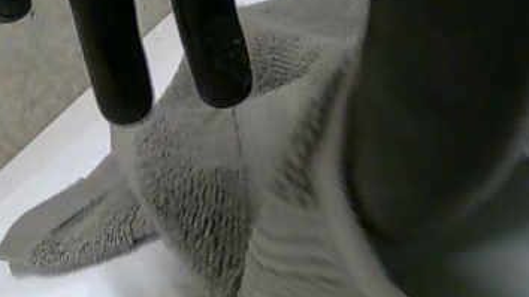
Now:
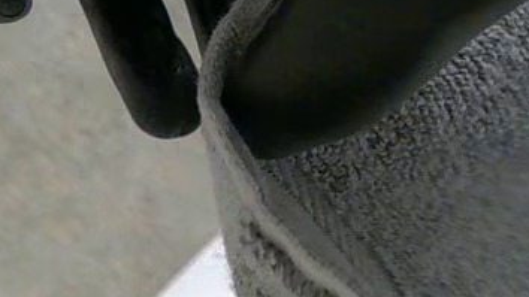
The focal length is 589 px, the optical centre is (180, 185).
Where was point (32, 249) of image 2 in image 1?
out of view
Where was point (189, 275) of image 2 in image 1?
[78, 103]
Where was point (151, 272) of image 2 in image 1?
[37, 100]
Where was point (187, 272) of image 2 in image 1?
[78, 101]
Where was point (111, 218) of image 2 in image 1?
out of view
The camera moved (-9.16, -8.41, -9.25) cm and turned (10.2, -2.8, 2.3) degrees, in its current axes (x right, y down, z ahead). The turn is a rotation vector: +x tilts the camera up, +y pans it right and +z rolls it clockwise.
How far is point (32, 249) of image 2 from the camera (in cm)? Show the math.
In image 1: out of view, so can't triangulate
Depth ~ 72.4 cm
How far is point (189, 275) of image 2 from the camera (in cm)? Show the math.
In image 1: (78, 103)
Lens distortion: small
Without the rotation = (78, 103) rotated by (-10.2, 2.8, -2.3) degrees = (107, 212)
Disparity in x = 107 - 189 = -82 px
Pixels from centre = 107 - 180 = -73 px
Depth = (focal length * move right - pixels from centre * move ahead) / disparity = (589 * (-9.16) - (-73) * (-9.25)) / (-82) = (-5395.24 - 675.25) / (-82) = -6070.49 / (-82) = 74.0 cm
